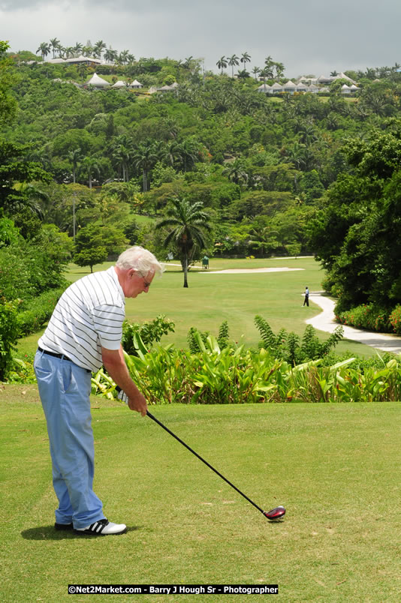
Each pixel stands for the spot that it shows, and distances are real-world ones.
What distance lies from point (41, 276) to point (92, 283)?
1394 inches

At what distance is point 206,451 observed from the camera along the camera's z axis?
6.79m

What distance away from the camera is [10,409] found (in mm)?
10375

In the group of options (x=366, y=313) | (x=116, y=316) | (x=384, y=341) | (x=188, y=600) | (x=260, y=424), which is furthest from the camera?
(x=366, y=313)

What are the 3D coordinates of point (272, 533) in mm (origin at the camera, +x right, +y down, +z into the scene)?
(442, 1431, 4301)

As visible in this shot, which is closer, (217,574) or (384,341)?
(217,574)

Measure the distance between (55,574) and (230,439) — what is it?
149 inches

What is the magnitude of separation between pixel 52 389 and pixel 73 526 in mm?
943

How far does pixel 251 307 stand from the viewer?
147 ft

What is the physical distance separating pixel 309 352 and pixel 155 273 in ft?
36.3

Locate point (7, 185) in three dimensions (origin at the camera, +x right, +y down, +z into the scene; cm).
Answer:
(-1241, -747, 4500)

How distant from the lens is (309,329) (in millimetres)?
15812

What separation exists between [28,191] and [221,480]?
58.3 m

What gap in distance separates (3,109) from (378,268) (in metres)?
24.5

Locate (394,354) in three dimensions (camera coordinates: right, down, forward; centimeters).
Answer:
(679, 185, 2444)

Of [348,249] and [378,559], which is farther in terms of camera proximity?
[348,249]

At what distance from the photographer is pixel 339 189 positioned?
4575 cm

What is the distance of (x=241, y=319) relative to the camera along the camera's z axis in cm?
3838

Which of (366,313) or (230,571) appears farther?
(366,313)

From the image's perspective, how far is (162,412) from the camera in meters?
9.52

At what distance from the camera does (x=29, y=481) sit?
19.0 feet

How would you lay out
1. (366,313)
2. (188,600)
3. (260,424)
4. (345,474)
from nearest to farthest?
(188,600), (345,474), (260,424), (366,313)

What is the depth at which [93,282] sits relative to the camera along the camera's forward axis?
4398 mm
